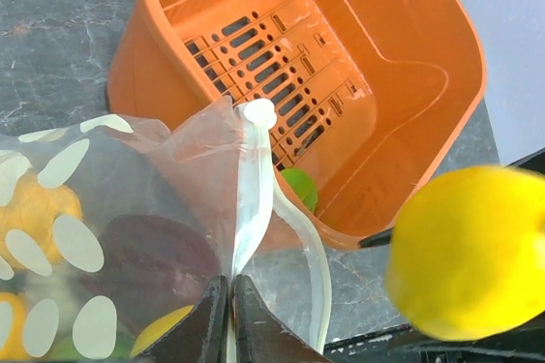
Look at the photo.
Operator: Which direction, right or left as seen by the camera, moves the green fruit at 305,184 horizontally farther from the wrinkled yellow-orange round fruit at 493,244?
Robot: left
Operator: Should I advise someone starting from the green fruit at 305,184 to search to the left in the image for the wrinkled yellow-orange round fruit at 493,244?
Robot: no
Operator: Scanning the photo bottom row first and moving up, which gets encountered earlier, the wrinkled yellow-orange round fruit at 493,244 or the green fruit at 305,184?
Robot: the wrinkled yellow-orange round fruit
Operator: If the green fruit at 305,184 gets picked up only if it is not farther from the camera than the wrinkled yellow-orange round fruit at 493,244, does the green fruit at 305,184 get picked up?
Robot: no
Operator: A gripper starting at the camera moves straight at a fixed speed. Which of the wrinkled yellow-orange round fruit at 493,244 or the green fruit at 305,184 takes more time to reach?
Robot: the green fruit
